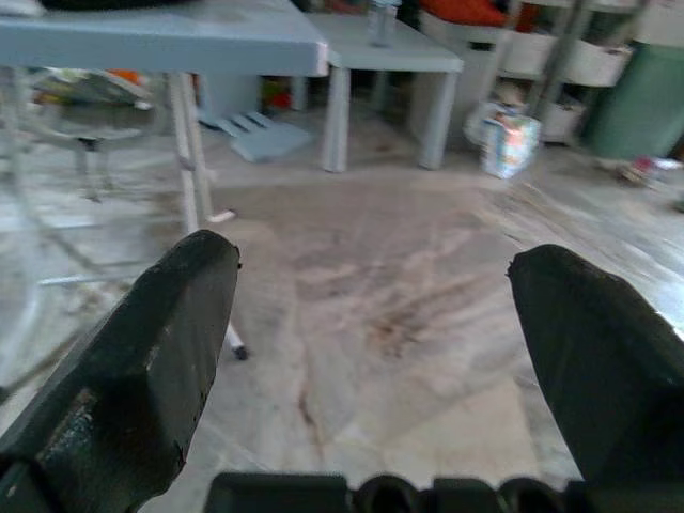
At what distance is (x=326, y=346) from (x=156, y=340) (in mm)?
1004

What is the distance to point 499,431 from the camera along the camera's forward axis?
915 millimetres

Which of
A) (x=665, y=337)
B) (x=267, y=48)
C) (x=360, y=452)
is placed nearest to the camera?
(x=665, y=337)

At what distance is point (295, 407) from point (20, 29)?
769mm

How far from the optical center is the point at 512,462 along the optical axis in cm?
86.7

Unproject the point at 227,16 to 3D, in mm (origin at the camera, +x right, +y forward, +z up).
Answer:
(-141, 533, 291)

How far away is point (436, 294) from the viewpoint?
121.5cm

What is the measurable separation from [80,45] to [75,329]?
0.80 meters

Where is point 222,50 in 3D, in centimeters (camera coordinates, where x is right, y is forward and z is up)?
(-12.9, 46.9, 21.9)

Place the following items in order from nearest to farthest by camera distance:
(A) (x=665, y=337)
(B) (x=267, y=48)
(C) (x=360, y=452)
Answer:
(A) (x=665, y=337) → (B) (x=267, y=48) → (C) (x=360, y=452)

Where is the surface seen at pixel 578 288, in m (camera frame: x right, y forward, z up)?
(0.043, 0.078, -0.006)

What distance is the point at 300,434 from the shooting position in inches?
34.55

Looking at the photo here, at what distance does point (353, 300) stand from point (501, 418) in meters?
0.45

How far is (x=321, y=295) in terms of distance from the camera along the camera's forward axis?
1173 millimetres

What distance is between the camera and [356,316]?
1.12m

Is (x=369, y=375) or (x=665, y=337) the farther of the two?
(x=369, y=375)

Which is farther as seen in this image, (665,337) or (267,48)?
(267,48)

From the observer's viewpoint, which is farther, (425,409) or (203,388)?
(425,409)

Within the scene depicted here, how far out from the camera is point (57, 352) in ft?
3.19

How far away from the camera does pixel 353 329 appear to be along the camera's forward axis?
1.09 m

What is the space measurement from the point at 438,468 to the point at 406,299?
0.45m

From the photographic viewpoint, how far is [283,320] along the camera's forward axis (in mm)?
1096

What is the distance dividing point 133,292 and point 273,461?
0.86m
